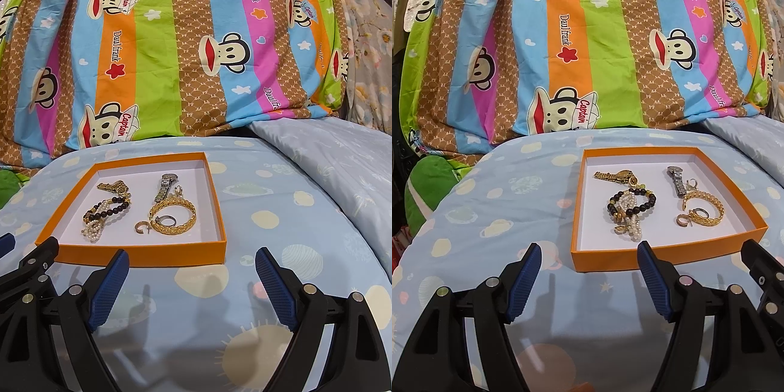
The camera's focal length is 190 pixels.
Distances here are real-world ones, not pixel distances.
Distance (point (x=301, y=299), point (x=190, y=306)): 9.9 centimetres
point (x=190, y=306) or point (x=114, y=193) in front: Point (x=190, y=306)
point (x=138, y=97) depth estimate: 52.1 centimetres
